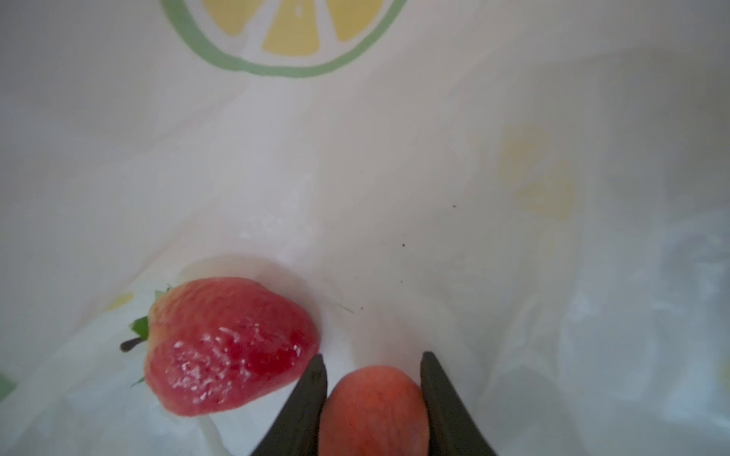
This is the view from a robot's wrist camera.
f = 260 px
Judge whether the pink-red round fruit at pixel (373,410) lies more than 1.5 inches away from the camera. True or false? True.
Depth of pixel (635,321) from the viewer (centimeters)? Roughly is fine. Around 8 centimeters.
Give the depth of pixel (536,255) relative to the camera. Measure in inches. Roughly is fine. Its depth is about 4 inches.
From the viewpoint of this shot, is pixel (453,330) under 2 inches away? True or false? False.
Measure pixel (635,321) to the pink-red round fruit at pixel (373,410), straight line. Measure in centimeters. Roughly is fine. Roughly 9 centimeters.
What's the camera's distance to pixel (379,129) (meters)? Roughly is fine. It's about 0.12 meters away.
